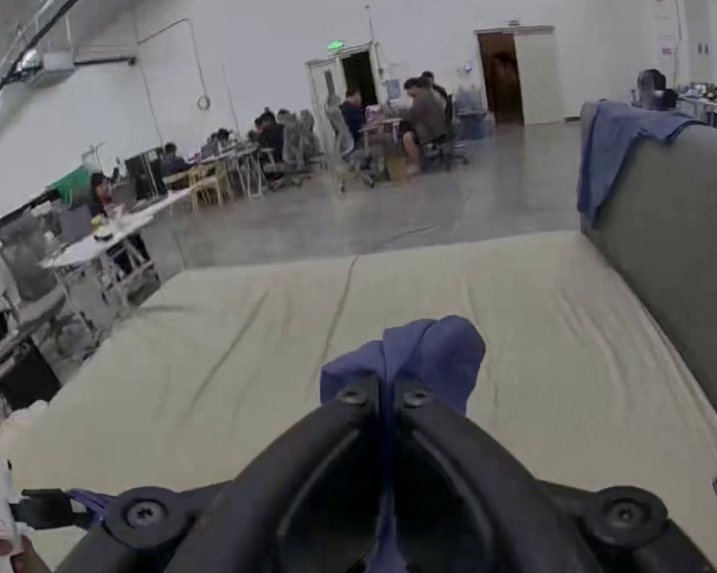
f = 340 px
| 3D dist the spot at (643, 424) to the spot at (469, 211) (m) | 2.59 |
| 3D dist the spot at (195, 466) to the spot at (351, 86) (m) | 6.99 |
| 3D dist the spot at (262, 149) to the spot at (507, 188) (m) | 3.49 |
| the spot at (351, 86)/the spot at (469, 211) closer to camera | spot at (469, 211) |
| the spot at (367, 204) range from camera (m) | 3.59 |
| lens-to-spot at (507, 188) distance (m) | 3.14 |
